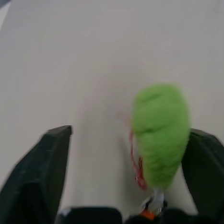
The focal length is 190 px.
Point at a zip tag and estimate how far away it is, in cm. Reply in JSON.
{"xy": [161, 134], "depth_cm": 7.5}
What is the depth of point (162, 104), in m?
0.078
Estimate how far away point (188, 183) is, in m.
0.082
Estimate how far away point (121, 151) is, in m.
0.137
